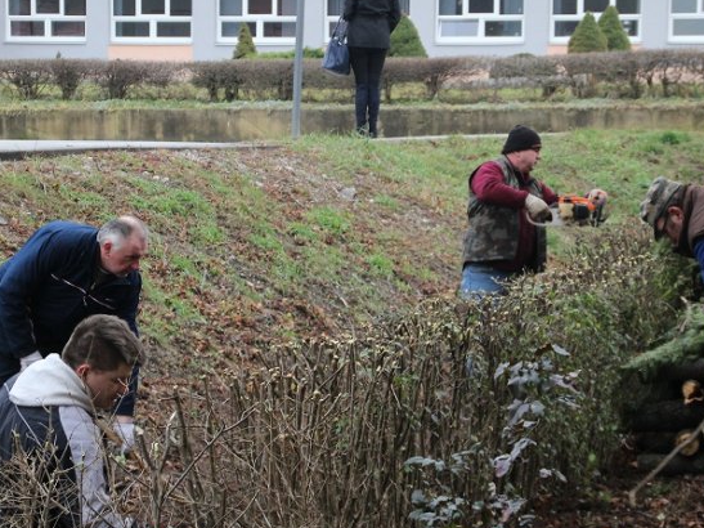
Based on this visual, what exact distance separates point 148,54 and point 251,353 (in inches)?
1120

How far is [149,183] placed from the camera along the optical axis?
38.8 feet

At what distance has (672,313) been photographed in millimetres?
8495

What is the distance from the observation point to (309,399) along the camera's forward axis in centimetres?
484

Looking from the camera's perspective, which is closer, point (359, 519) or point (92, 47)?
point (359, 519)

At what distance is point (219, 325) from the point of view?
9839mm

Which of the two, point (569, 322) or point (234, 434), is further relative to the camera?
point (569, 322)

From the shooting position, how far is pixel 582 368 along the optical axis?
6.92m

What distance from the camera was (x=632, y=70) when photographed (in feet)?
77.3

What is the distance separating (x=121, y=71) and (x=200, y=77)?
48.5 inches

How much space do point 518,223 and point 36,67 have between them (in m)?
15.8

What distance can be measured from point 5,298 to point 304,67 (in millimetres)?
17493

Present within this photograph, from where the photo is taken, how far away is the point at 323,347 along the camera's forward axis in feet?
18.1

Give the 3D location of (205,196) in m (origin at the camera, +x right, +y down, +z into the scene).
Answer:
(-1.16, -0.54, 12.10)

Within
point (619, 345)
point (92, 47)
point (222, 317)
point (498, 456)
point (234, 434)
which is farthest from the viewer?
point (92, 47)

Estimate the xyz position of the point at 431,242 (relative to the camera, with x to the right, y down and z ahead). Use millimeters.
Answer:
(705, -187, 13559)

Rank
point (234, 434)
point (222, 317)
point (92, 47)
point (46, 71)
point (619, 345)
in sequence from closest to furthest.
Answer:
point (234, 434) < point (619, 345) < point (222, 317) < point (46, 71) < point (92, 47)

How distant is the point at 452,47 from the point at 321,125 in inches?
648

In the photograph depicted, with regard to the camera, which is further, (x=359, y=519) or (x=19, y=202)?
(x=19, y=202)

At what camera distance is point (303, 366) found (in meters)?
5.27

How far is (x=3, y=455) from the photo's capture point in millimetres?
4626

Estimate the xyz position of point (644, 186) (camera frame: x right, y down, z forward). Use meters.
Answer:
(3.21, -0.86, 16.96)

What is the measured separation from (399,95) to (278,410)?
2017 cm
